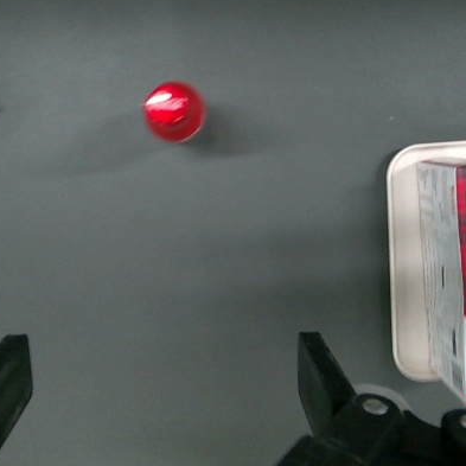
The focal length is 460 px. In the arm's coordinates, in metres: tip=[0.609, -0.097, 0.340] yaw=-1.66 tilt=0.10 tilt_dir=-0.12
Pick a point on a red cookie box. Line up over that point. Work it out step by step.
Red cookie box: pixel (460, 276)
Where the gripper would land: (180, 214)
Gap right in the image ≈ 0.253 m
Gap up in the image ≈ -0.048 m
Image right, in the arm's axes = (cos(yaw), sin(yaw)) = (cos(-1.66), sin(-1.66)) = (-0.089, -0.996)
Image up, in the arm's axes = (-sin(yaw), cos(yaw)) = (0.996, -0.089)
Move = gap right × image right + gap up × image up = 0.253 × (-0.089, -0.996) + (-0.048) × (0.996, -0.089) = (-0.070, -0.248) m
New position = tip + move = (0.609, -0.097) + (-0.070, -0.248) = (0.539, -0.345) m
Distance to move = √((-0.070)² + (-0.248)²) = 0.258 m
Lined up before the move (within 0.02 m)? 0.258 ≥ 0.02, so no
